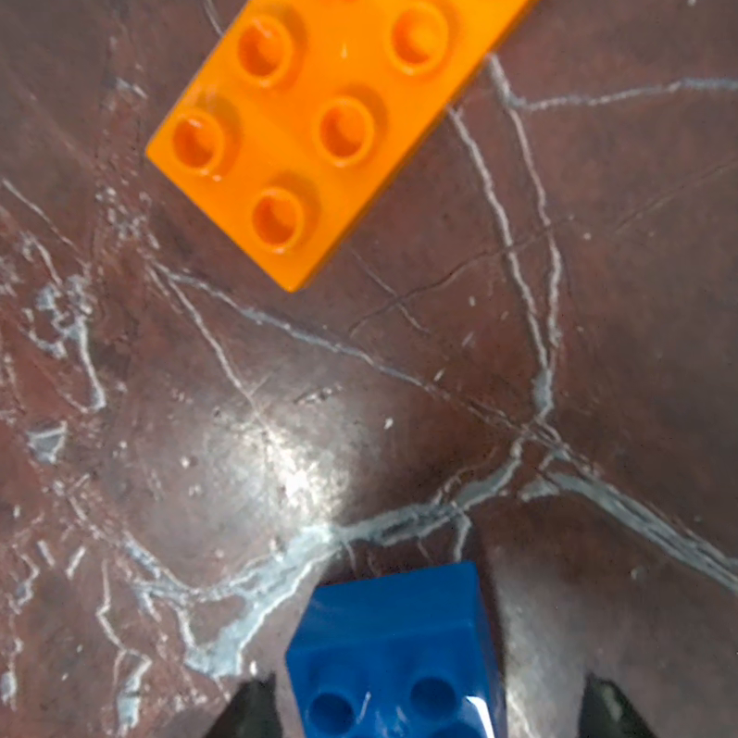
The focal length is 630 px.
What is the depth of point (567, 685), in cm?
11.8
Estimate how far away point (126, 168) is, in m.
0.11
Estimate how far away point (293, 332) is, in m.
0.11
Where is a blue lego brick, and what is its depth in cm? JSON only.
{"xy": [393, 669], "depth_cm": 9.8}
